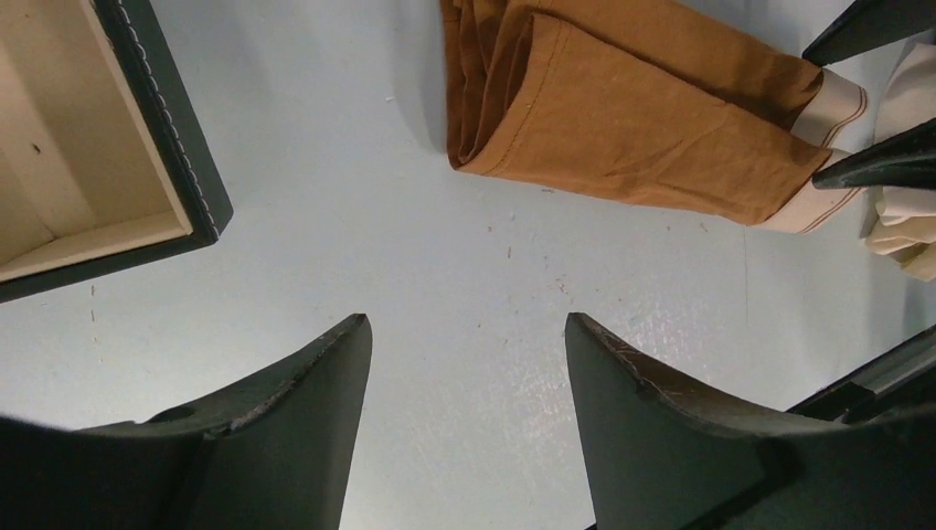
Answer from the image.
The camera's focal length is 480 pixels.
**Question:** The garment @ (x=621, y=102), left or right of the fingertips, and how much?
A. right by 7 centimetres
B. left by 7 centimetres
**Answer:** A

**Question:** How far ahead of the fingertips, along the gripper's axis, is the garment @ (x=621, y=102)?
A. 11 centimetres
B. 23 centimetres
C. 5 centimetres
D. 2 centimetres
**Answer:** A

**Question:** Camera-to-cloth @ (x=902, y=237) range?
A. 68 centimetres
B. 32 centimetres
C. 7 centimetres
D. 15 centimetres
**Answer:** B

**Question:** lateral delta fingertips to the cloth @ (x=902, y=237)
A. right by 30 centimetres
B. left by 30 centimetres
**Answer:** A

